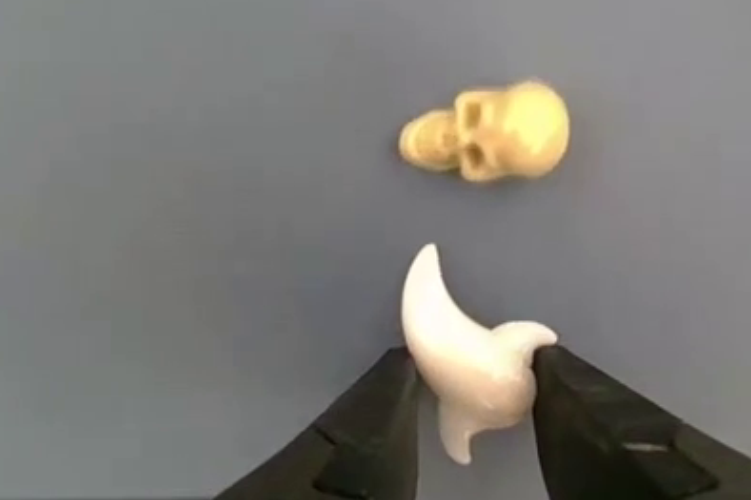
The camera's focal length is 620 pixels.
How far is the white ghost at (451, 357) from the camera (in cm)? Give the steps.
Physical span: about 2.6 cm
Opposite edges: (401, 321), (527, 413)
Span in the image = sqrt((527 - 401)^2 + (413 - 321)^2) = 156 px
Depth = focal length * physical span / span in the image = 620 * 2.6 / 156 = 10.3 cm
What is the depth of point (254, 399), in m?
0.109
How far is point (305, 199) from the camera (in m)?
0.102
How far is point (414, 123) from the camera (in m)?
0.095
